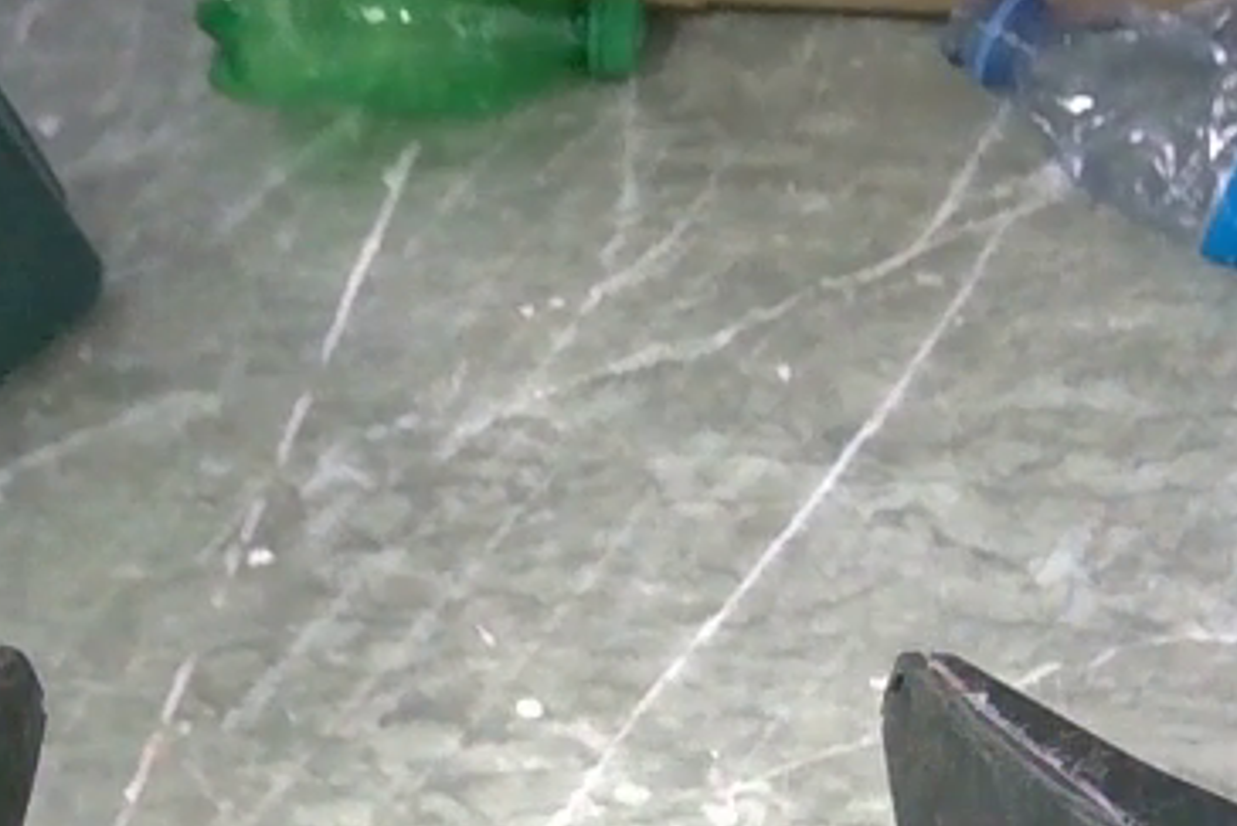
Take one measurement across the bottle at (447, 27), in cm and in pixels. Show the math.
True span ~ 15.9 cm
Endpoints: (202, 27), (643, 27)
Span in pixels = 643 - 202 = 441 px
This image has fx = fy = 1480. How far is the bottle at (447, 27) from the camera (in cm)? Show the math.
Distance = focal length * true span / span in pixels = 1480 * 15.9 / 441 = 53.4 cm
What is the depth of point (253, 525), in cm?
49.0
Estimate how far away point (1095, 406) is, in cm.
42.3
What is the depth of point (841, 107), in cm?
50.6
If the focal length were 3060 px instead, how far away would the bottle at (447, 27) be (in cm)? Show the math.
Distance = focal length * true span / span in pixels = 3060 * 15.9 / 441 = 110.3 cm
